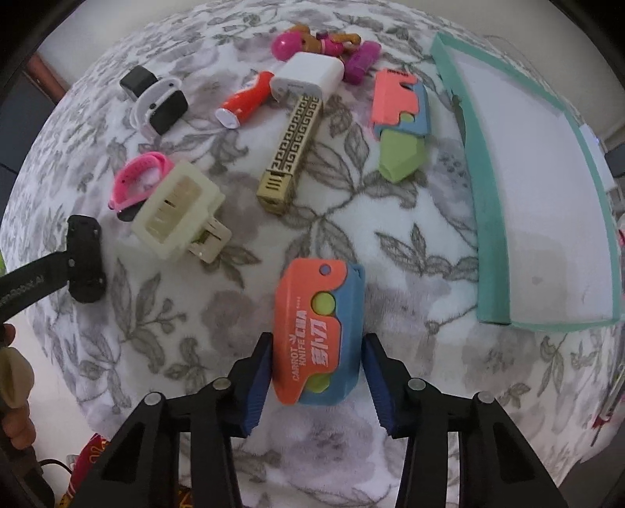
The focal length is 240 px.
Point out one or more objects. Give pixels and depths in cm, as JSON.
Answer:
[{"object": "teal tray", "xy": [484, 195], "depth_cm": 11.5}]

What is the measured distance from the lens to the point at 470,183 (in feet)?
0.439

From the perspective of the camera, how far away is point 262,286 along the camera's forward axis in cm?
12.8

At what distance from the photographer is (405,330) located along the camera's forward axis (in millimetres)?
123

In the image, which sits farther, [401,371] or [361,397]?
[361,397]

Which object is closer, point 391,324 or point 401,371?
point 401,371

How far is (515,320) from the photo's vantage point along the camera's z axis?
8.9 cm

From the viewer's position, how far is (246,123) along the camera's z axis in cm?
14.4

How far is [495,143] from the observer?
0.102 meters

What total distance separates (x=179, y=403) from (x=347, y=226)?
0.117 metres

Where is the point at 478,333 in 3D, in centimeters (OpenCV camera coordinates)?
(10.0, 3.6, 12.1)

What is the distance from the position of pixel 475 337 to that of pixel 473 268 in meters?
0.042

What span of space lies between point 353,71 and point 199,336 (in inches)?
8.76

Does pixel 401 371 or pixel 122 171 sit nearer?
pixel 401 371

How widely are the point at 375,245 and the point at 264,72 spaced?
0.154m

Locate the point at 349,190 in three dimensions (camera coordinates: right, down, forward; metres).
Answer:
(0.019, -0.050, 0.135)

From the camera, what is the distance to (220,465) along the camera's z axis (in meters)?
0.042

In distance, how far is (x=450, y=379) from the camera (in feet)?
0.387
